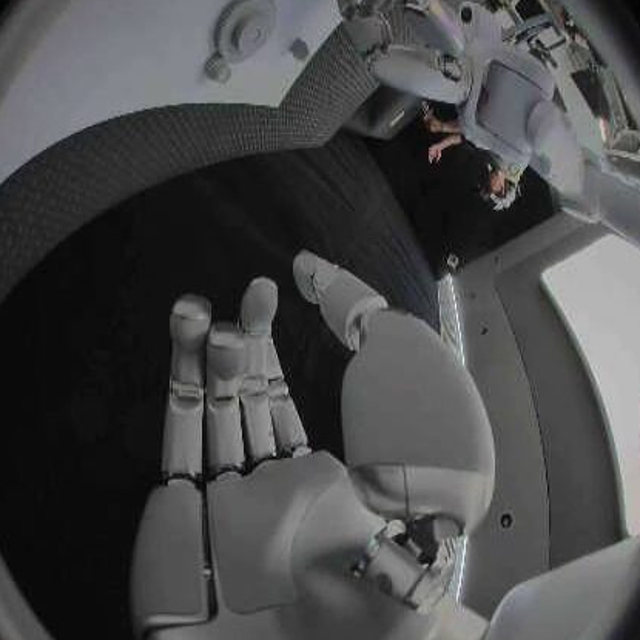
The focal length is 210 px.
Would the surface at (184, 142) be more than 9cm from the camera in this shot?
Yes
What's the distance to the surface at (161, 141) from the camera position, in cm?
About 15.2cm
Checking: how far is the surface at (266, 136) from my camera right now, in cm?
About 33.6cm
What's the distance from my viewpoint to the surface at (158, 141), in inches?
About 5.8in
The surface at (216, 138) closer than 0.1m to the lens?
No
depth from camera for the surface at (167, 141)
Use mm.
About 160mm
